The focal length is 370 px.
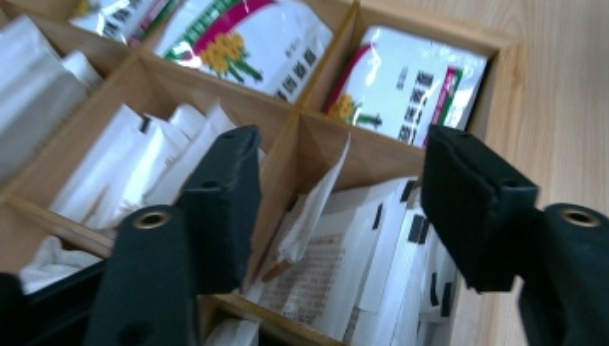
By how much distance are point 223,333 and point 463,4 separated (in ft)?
0.990

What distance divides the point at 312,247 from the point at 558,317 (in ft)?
0.309

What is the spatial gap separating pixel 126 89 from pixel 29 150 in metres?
0.040

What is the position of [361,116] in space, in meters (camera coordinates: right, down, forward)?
(0.025, -0.024, 0.159)

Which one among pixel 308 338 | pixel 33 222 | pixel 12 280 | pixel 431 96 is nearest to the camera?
pixel 12 280

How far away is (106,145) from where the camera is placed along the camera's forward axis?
14.3 cm

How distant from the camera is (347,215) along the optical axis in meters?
0.143

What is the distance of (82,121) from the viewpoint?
0.444ft

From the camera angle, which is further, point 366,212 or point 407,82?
point 407,82

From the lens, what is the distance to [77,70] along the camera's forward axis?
154 mm

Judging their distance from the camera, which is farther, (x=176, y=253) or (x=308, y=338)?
(x=308, y=338)

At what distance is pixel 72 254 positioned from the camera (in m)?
0.131

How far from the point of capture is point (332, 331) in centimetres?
11.3

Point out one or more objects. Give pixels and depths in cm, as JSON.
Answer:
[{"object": "wooden divider", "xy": [284, 171], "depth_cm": 14.4}]

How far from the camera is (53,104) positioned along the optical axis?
0.454ft

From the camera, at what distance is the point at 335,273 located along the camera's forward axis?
4.95 inches

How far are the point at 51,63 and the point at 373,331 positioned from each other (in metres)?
0.156

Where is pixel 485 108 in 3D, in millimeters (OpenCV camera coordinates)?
(74, -26, 147)
